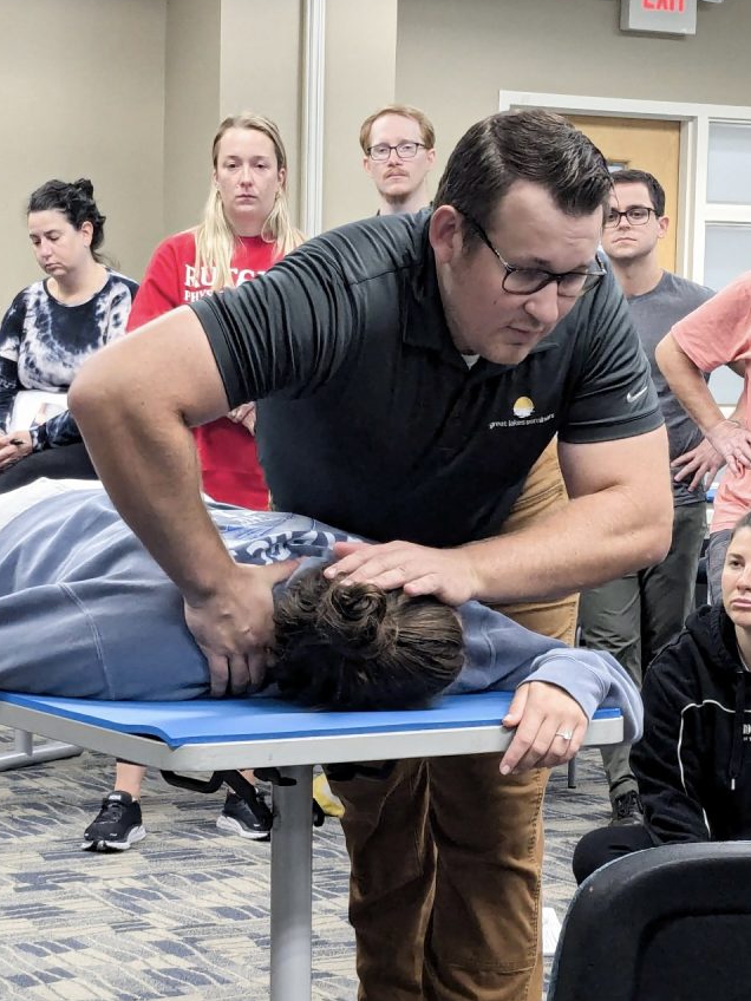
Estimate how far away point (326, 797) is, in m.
3.502
